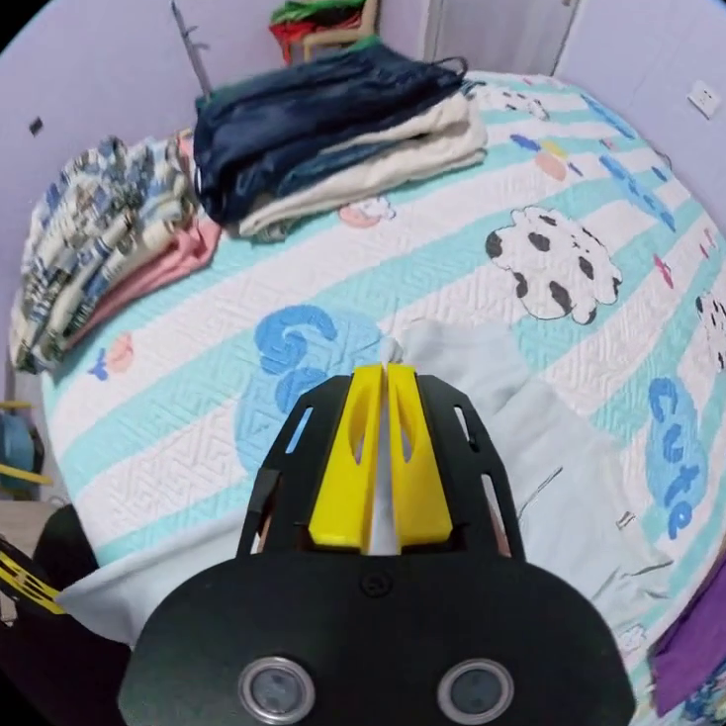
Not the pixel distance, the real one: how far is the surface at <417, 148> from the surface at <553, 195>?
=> Roughly 22 centimetres
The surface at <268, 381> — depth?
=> Roughly 27 centimetres
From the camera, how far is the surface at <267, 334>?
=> Roughly 28 centimetres
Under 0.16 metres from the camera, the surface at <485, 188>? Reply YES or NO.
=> NO
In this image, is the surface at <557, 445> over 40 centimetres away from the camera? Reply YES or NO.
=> NO
